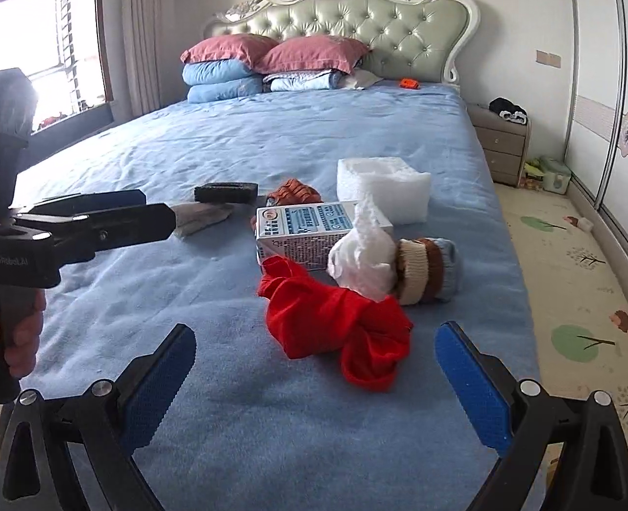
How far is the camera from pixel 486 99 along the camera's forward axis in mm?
1600

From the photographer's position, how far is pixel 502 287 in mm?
227

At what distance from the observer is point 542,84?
4.407 feet

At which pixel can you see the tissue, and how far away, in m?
(364, 255), 0.203 m

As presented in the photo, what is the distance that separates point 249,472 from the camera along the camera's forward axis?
0.401 feet

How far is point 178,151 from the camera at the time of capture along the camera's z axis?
65.8 cm

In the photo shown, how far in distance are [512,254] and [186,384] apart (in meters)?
0.320

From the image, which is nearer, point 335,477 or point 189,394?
point 335,477

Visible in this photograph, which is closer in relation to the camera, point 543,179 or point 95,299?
point 95,299

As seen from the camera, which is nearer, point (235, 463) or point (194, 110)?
point (235, 463)

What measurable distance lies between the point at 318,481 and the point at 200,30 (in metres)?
2.938

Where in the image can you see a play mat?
(585, 304)

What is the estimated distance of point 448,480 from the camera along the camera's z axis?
0.109 meters

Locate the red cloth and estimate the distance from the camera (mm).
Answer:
[345,319], 163 mm

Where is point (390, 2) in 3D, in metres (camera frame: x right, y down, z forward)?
(0.495, -1.613, 1.381)

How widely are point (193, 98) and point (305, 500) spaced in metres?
2.177

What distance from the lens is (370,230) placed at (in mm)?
204

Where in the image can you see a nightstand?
(501, 147)

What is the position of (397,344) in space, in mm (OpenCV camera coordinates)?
(48, 52, 164)

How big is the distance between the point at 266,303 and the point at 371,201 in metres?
0.137

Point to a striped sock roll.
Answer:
(428, 270)

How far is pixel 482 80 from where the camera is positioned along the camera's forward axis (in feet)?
5.047
